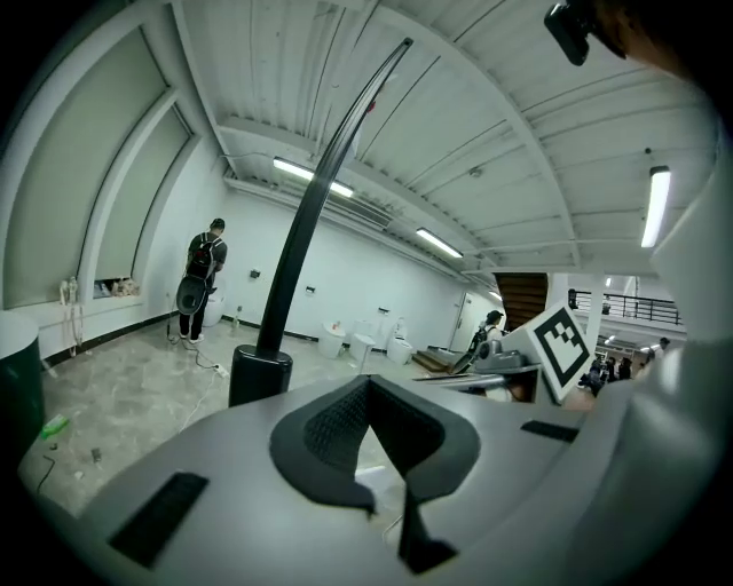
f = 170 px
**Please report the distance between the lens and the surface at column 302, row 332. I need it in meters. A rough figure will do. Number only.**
3.46

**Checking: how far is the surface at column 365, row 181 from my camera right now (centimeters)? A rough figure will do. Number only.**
218

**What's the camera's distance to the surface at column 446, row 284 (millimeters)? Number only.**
4821

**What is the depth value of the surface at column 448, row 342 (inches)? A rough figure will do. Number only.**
201

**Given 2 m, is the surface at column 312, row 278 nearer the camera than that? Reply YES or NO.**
NO

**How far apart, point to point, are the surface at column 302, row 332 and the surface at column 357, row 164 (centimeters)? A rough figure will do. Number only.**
320

